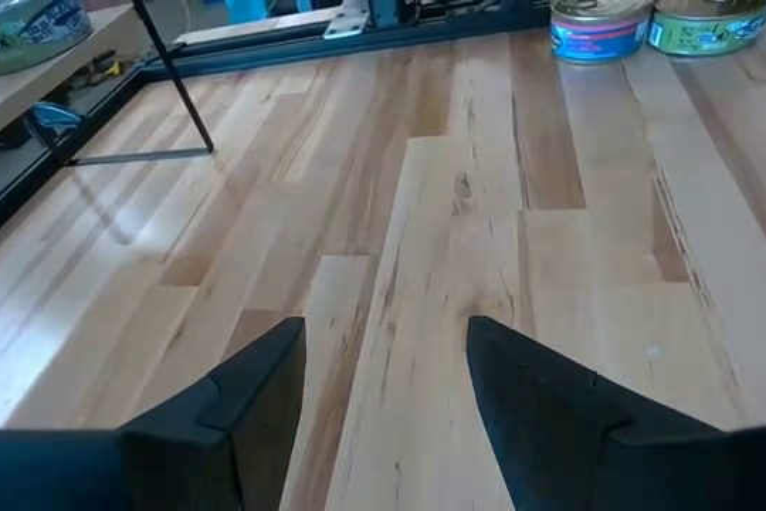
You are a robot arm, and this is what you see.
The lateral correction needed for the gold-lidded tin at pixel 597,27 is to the right.
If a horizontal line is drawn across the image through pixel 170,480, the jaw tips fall above it.
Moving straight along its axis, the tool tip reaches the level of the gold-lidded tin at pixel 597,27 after 35.6 centimeters.
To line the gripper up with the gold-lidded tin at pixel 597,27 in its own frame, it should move 20.9 centimeters right and 11.1 centimeters up.
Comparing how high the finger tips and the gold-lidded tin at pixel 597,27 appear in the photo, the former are lower.
